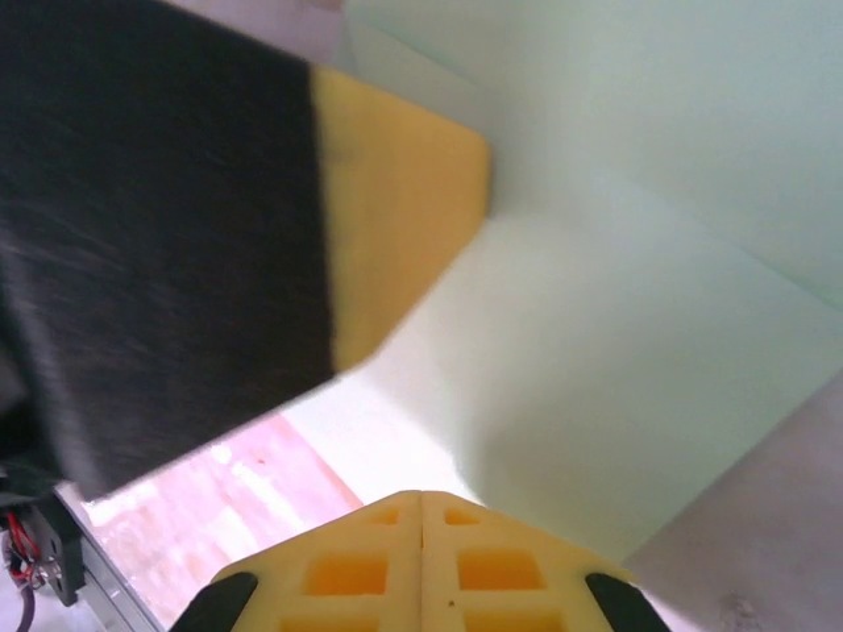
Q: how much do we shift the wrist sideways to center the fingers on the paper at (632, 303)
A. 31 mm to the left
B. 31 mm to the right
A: B. 31 mm to the right
